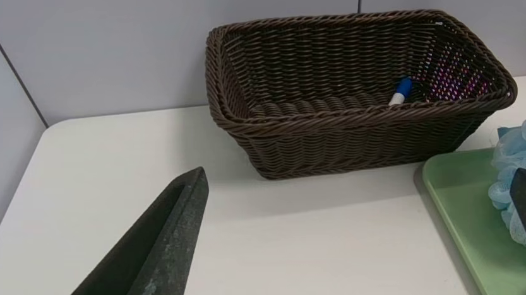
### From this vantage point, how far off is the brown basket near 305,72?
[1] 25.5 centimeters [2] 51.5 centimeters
[2]

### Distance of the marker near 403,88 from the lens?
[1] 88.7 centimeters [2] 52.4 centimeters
[2]

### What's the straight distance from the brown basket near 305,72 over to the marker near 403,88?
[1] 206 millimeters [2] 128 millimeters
[2]

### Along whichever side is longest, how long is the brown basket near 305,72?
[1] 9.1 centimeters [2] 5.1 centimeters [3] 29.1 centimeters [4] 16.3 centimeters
[3]

